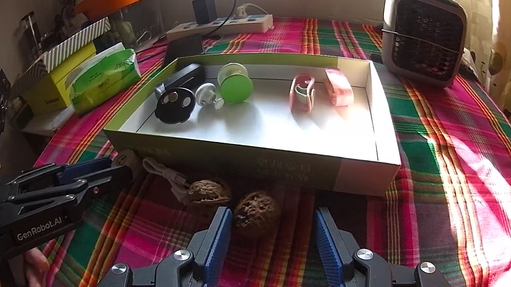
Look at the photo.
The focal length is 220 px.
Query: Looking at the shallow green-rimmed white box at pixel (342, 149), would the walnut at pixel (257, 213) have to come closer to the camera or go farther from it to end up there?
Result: Farther
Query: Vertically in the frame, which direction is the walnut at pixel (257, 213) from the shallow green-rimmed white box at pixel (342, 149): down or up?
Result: Down
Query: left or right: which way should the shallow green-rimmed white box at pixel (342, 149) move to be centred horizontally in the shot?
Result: Left
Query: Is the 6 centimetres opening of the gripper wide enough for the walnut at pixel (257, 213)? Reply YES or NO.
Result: YES
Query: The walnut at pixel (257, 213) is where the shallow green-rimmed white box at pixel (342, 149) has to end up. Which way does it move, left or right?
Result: Left
